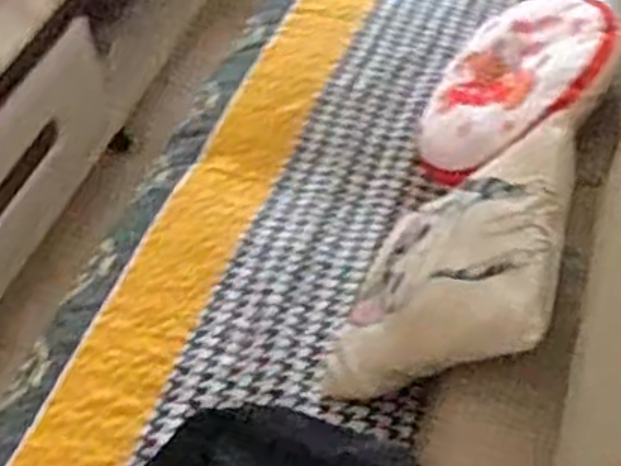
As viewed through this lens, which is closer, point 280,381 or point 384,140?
point 280,381

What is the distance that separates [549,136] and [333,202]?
0.384 m

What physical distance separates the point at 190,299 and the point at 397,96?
1.634ft

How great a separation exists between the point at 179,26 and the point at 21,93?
0.525 meters

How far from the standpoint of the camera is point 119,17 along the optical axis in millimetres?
1854

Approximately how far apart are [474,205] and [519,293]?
0.172 metres

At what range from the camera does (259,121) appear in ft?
4.907

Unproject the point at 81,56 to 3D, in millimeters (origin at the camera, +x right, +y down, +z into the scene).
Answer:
(-395, -309, 1653)

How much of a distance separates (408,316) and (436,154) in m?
0.360

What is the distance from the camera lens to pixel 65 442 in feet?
3.742

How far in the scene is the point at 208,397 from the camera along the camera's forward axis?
1.168 m

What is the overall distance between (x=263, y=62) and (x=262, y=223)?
350mm

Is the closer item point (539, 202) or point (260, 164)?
point (539, 202)

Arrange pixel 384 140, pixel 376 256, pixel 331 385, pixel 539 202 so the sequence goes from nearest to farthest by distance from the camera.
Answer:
pixel 539 202, pixel 331 385, pixel 376 256, pixel 384 140

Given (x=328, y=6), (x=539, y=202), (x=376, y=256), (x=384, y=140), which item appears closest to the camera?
(x=539, y=202)

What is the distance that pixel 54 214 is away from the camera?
169.6 centimetres

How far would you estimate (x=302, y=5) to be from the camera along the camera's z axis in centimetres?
165.7

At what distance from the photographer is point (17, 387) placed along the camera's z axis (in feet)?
4.108

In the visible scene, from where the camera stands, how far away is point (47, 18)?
1.582 m

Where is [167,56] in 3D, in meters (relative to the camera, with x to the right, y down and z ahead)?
(-0.297, -0.372, 1.968)

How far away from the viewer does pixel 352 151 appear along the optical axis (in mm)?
1454

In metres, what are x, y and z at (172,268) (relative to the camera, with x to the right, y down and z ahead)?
(-0.194, 0.050, 1.323)

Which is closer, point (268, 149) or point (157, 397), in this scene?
point (157, 397)
